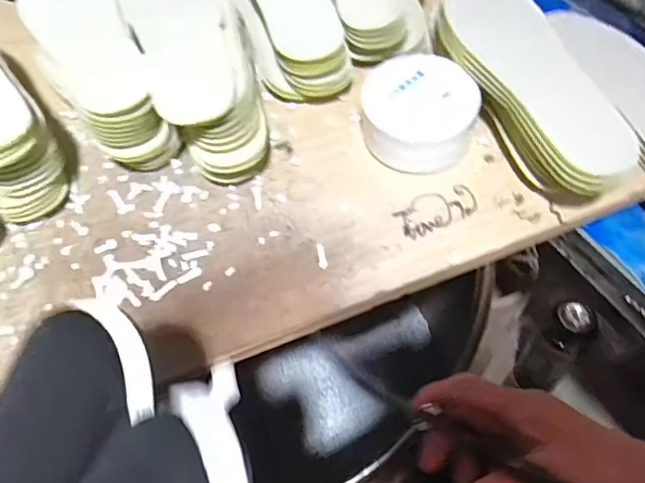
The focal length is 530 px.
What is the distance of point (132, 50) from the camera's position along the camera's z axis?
470 mm

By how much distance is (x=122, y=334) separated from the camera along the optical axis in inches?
10.17

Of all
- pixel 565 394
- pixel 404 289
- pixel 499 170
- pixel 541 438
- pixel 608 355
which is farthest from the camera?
pixel 565 394

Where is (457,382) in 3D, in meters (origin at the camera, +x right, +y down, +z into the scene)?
(0.076, 0.079, 0.298)

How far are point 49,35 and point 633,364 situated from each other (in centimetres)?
94.6

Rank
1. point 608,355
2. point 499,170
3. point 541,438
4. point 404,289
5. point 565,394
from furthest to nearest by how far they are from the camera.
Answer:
point 565,394
point 608,355
point 499,170
point 404,289
point 541,438

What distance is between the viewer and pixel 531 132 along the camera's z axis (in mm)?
431

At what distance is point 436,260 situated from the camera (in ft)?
1.461

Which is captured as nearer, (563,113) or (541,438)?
(541,438)

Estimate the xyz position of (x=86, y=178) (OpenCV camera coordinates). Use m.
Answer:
(-0.220, -0.059, 0.512)

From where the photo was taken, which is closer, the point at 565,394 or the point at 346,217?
the point at 346,217

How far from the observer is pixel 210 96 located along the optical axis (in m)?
0.433

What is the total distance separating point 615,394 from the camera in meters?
0.928

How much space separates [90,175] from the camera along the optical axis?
1.681ft

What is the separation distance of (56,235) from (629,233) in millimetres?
524

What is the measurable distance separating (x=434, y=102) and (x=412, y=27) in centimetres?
13.9

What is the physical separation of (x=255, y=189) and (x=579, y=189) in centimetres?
27.2

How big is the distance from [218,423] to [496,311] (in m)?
0.891

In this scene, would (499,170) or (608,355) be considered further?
(608,355)

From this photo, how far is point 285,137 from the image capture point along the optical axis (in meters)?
0.520

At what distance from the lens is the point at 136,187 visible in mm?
501

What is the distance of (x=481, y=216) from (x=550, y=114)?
135mm

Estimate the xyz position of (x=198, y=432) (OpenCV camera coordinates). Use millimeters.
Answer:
(-45, 69, 197)
